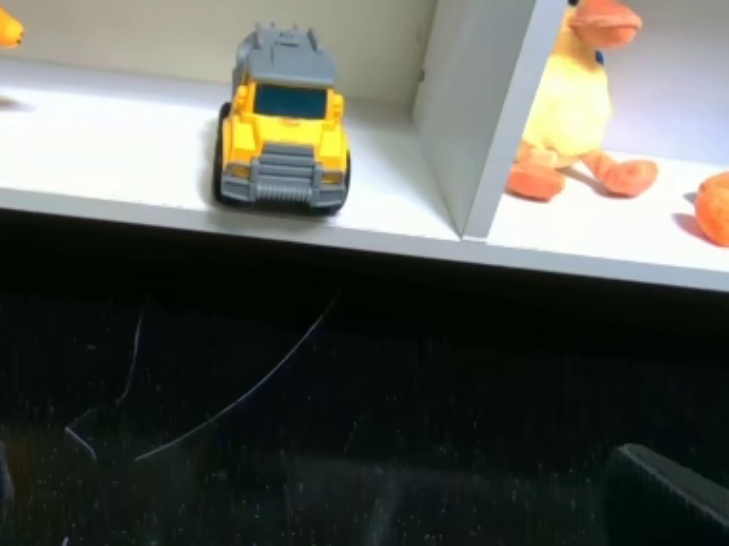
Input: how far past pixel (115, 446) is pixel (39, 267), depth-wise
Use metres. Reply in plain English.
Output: 0.102 meters.
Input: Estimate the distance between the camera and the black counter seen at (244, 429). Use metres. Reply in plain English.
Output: Around 0.296 meters.
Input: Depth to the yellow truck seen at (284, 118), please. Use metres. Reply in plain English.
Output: That's 0.271 meters.
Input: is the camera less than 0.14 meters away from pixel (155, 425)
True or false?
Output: false
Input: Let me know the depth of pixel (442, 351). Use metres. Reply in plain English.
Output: 0.383 meters, roughly.
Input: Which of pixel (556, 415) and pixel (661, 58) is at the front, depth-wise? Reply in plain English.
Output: The nearer one is pixel (556, 415).
